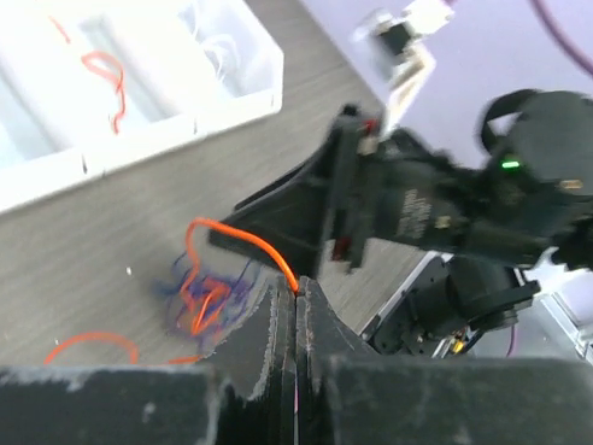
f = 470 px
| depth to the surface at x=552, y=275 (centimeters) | 44.5 |
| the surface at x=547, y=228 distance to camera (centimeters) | 24.0 |
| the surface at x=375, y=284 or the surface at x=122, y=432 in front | surface at x=122, y=432 |
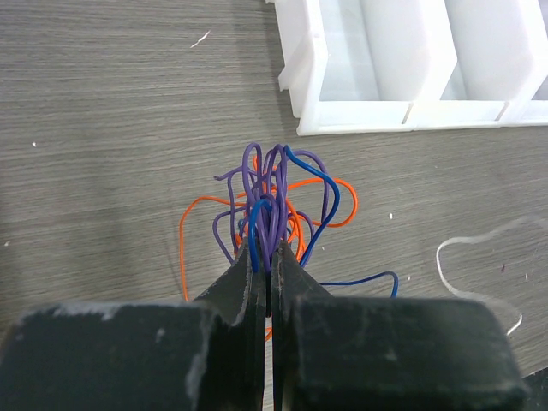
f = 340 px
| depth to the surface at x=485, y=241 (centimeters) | 35.9 |
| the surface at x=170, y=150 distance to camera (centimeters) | 27.1 |
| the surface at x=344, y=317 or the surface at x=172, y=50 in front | surface at x=344, y=317 |
